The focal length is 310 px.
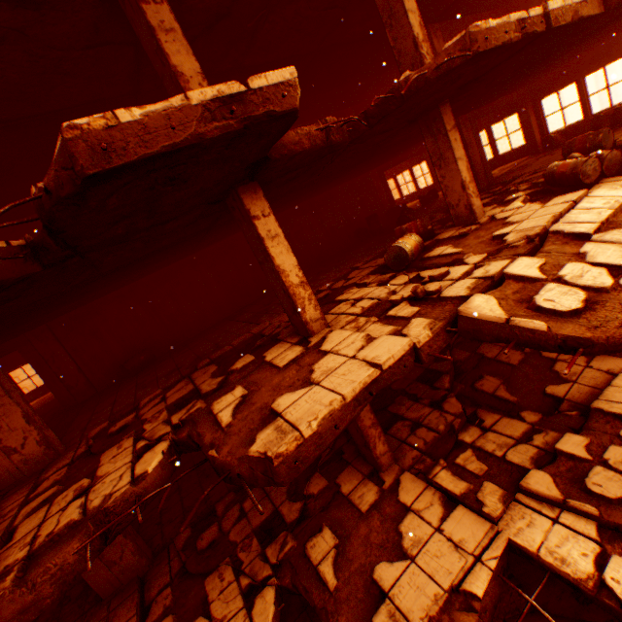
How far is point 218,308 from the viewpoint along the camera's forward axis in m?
12.1

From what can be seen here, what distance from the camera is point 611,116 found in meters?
10.2

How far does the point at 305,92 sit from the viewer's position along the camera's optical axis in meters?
10.6

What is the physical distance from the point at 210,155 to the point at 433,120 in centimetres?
590

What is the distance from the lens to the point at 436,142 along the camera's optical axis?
7016mm

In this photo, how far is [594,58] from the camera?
1123 cm

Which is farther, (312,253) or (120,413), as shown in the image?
(312,253)

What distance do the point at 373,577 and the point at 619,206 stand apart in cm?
660

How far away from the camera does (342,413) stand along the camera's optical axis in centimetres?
320

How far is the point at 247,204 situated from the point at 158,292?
7.87 meters

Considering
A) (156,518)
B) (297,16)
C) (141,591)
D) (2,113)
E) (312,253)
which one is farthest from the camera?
(312,253)

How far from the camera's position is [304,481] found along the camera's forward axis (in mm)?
6836

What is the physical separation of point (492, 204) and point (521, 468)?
658 centimetres

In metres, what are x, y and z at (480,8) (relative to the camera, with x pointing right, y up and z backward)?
(6.02, 10.75, -11.04)

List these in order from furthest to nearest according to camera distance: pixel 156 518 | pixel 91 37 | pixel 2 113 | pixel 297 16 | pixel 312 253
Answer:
pixel 312 253, pixel 156 518, pixel 297 16, pixel 2 113, pixel 91 37

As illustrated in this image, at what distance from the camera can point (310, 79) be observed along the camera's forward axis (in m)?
9.82

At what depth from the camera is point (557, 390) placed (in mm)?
6516

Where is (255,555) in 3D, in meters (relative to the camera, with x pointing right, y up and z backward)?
(-1.02, -4.45, -5.66)

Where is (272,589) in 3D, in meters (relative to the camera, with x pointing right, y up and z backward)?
(-0.62, -4.49, -5.01)

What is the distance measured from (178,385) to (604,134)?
11.6 meters

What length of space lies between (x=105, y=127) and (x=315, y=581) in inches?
247

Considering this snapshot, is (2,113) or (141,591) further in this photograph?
(141,591)

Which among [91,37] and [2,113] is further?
[2,113]
